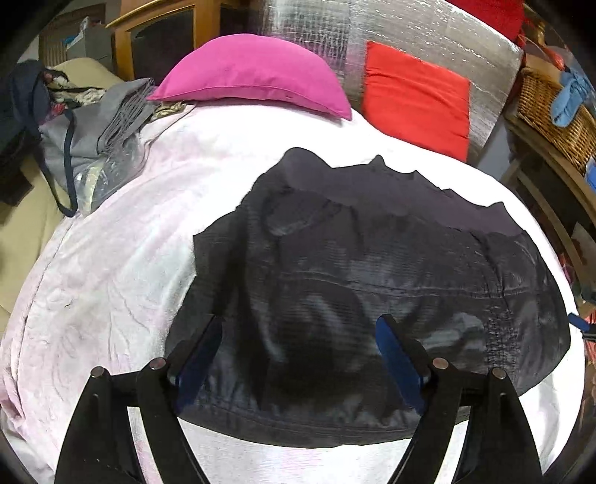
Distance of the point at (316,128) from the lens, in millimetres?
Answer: roughly 379 mm
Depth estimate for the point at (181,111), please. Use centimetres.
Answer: roughly 34.9 cm
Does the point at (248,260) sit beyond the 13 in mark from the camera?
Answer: no
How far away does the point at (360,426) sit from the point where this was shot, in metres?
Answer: roughly 0.111 m
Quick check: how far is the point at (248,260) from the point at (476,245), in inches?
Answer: roughly 10.3 in
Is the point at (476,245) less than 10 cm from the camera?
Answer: no
